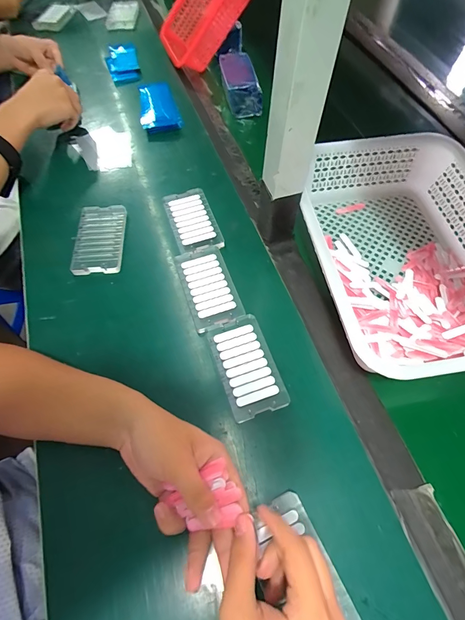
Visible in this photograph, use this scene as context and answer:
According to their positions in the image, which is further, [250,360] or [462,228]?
[462,228]

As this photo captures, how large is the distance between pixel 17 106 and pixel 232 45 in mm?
472

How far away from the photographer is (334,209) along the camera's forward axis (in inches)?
21.67

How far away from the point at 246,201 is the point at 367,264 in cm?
21.4

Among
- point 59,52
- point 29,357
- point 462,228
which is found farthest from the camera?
point 59,52

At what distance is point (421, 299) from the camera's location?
0.456m

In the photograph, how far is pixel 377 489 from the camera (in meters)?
0.350

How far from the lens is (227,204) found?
0.546 meters

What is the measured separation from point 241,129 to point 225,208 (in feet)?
0.850

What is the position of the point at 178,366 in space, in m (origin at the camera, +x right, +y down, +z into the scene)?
(-0.067, 0.070, 0.417)

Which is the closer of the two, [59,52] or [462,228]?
[462,228]

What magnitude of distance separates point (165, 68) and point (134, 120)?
179mm

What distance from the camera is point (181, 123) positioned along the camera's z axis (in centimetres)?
63.7

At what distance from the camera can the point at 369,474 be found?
0.358 metres

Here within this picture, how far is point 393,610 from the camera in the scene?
305 millimetres

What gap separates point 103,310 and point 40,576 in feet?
0.966

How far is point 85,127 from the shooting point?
2.105 ft

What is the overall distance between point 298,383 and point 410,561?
194 mm

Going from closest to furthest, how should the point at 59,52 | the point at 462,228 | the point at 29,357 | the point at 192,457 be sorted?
the point at 192,457 < the point at 29,357 < the point at 462,228 < the point at 59,52

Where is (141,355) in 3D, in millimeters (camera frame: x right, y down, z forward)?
(-115, 57, 425)

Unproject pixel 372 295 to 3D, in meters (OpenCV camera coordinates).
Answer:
(0.192, -0.020, 0.463)

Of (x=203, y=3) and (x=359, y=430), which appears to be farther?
(x=203, y=3)

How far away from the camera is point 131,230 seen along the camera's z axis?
1.746ft
